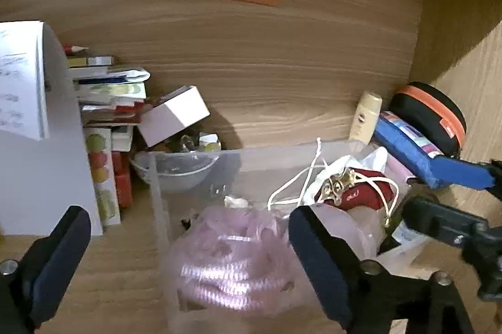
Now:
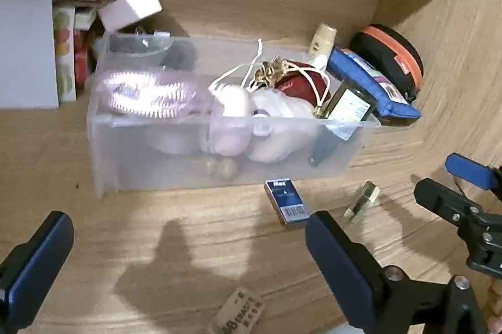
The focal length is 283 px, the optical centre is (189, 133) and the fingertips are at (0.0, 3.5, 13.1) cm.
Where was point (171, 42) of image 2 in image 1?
[222, 153]
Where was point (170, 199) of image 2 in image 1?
out of view
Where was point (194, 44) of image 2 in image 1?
[249, 153]
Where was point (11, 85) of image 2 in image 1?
[45, 211]
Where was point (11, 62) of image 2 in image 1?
[42, 192]
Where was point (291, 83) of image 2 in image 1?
[357, 192]
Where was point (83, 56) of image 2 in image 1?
[125, 176]
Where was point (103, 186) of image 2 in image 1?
out of view
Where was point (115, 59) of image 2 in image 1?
[162, 179]
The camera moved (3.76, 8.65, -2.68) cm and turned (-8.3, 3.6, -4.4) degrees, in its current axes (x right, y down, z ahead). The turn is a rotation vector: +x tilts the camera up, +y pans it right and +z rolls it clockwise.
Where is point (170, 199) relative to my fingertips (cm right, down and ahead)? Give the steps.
Match in image 1: out of view, so can't triangulate
Depth by eye ≈ 22.2 cm
Right of the camera = (x - centre x) · depth / focal length = (170 - 189) · 22.2 / 283 = -1.5 cm
Down from the camera = (y - centre y) · depth / focal length = (199 - 133) · 22.2 / 283 = 5.2 cm
Offset = (right, down, depth) - fingertips = (-1.5, 5.2, 22.2) - (0.0, 3.5, 13.1) = (-1.5, 1.7, 9.1) cm
Between the fingers? no
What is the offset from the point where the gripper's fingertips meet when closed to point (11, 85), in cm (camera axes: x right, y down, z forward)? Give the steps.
Match in image 1: (45, 211)
Lens distortion: too large to triangulate
Depth by eye ≈ 26.7 cm
Right of the camera ≈ -19.9 cm
Down from the camera ≈ -5.4 cm
Offset = (right, down, depth) - fingertips = (-19.9, -5.4, 26.7) - (0.0, 3.5, 13.1) = (-19.9, -8.9, 13.6) cm
Between the fingers? no
